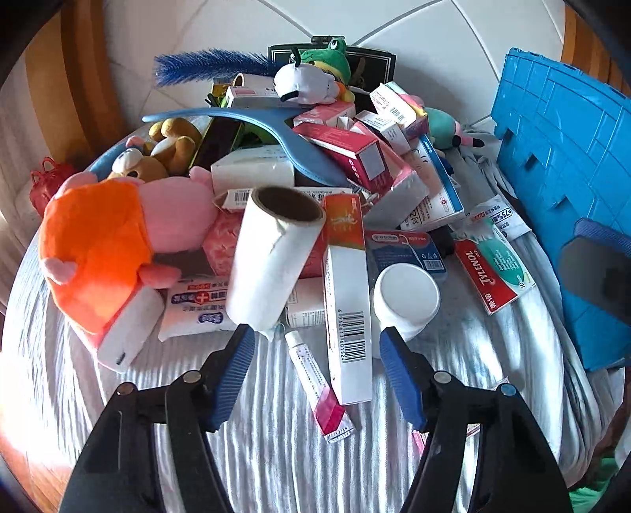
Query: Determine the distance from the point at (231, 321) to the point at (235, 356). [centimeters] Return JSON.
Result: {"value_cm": 8.2}
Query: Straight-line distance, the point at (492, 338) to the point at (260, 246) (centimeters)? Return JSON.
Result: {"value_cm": 21.1}
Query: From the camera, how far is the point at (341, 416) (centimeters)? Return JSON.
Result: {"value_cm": 14.2}
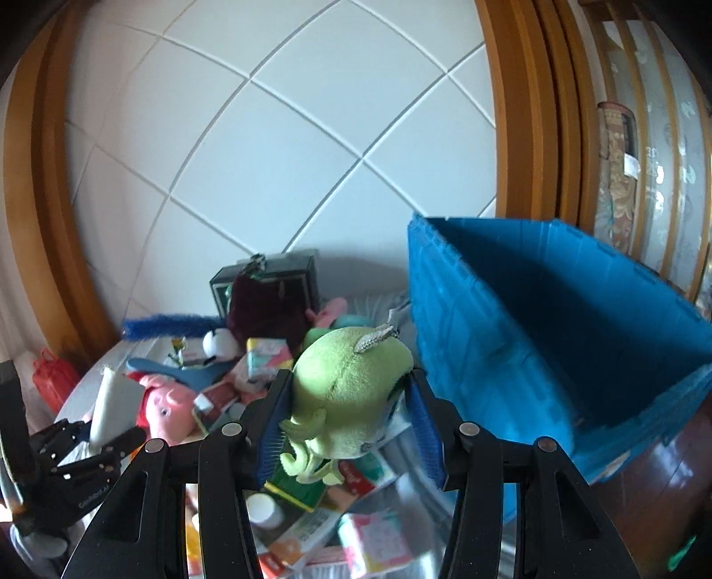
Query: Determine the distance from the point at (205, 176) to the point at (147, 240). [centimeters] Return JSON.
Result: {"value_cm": 25.2}
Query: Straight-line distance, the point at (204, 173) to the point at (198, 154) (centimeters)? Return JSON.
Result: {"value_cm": 5.8}
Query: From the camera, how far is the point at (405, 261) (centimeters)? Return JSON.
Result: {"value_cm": 88.6}
